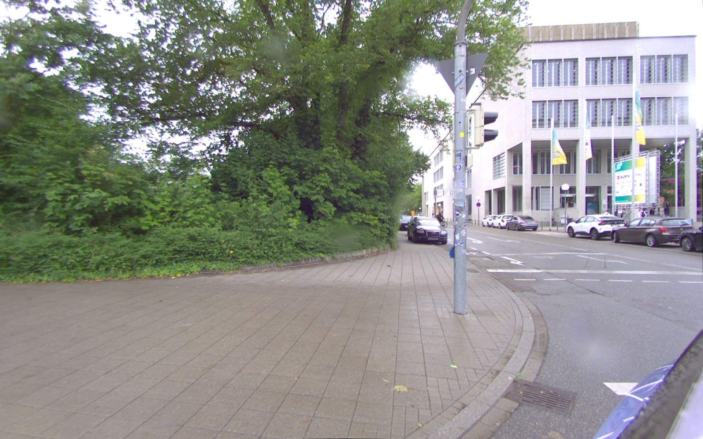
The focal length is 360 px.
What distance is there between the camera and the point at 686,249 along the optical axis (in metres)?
15.8

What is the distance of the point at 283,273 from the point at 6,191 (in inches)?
280

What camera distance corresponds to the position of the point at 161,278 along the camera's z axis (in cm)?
786

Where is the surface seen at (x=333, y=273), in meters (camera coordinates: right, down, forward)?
(-0.35, 1.40, 9.13)

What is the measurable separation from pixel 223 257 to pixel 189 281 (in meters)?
1.28

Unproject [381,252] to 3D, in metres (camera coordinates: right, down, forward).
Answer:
(1.35, 1.37, 14.10)

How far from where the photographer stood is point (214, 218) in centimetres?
992

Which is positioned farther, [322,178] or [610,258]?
[610,258]

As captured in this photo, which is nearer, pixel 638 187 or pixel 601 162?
pixel 638 187

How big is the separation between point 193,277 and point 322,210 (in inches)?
179

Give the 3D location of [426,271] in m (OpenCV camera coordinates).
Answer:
(2.17, 1.47, 9.91)

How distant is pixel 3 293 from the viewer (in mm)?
6233

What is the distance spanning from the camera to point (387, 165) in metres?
15.2

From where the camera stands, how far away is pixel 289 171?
11.4 m

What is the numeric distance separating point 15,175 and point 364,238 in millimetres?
9866

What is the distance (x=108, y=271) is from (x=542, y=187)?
151ft

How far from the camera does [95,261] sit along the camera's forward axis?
24.3 ft

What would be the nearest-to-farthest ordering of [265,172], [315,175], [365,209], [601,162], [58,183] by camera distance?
[58,183], [265,172], [315,175], [365,209], [601,162]

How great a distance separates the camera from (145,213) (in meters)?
8.56

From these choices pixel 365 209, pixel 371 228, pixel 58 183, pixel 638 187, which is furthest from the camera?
pixel 638 187

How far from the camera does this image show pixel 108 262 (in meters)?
7.62

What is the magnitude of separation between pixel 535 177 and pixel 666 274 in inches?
1491

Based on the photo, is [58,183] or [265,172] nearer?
[58,183]
